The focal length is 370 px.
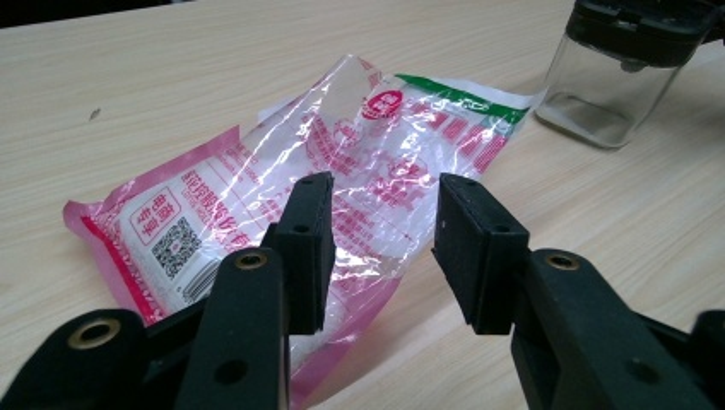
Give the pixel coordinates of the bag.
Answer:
[282,187]

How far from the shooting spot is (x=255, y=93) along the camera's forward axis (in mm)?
305

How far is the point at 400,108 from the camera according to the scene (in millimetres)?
215

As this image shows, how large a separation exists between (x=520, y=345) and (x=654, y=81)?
0.255 metres

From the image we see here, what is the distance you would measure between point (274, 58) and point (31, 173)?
20.8cm

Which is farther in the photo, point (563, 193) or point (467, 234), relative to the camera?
point (563, 193)

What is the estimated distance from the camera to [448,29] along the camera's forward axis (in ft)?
1.359

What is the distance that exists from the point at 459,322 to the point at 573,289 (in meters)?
0.114

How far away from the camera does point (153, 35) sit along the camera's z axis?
0.374 m

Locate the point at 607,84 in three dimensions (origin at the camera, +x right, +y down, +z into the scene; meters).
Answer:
(0.173, -0.084, 0.257)

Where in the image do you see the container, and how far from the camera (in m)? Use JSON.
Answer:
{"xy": [613, 77], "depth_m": 0.254}

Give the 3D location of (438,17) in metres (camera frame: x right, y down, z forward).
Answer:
(0.093, -0.221, 0.437)

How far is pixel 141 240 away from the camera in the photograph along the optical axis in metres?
0.172

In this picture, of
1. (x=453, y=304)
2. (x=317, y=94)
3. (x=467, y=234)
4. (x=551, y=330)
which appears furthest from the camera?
(x=317, y=94)

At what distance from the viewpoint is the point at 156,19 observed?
15.76 inches

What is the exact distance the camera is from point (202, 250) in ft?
0.523

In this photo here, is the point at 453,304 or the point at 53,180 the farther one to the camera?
the point at 53,180

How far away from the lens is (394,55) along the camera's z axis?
363 mm

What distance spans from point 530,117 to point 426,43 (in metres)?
0.148
